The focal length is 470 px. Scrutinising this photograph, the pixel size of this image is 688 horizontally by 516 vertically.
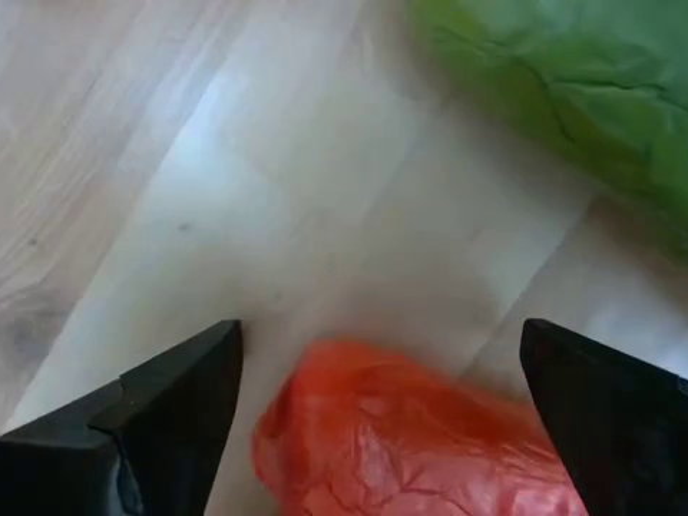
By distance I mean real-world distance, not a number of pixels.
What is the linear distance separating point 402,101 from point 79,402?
0.083m

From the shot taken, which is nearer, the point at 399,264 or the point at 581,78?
the point at 581,78

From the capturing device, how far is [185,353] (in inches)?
3.40

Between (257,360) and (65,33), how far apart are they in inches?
3.19

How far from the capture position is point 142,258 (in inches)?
4.12

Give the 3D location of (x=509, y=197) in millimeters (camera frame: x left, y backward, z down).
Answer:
(-39, -109, -14)

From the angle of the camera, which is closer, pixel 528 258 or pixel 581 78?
pixel 581 78

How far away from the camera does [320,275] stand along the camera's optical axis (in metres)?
0.109

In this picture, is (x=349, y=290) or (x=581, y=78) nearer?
(x=581, y=78)

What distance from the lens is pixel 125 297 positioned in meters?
0.106

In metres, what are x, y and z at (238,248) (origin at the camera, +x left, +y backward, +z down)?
(0.024, -0.106, -0.002)

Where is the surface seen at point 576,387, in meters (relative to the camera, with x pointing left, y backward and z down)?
(-0.043, -0.085, 0.024)

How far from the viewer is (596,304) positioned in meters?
0.117

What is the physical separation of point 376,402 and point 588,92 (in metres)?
0.078

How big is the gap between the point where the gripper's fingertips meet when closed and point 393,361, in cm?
0.6

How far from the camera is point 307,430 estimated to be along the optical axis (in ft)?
0.362

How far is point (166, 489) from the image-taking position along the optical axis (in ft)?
0.231

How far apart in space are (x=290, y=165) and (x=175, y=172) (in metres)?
0.025

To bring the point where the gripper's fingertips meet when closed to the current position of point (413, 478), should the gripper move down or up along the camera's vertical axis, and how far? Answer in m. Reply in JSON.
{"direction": "down", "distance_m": 0.034}

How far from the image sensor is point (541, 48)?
73 mm

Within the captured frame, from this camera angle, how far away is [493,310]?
11.5 centimetres

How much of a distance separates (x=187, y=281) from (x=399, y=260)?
5.0 centimetres

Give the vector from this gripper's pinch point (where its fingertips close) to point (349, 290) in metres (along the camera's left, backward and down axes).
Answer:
(0.008, -0.001, -0.013)

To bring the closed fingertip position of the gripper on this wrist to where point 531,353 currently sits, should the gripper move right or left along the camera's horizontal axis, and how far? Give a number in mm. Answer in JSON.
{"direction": "right", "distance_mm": 32}

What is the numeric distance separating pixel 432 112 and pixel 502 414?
76 millimetres
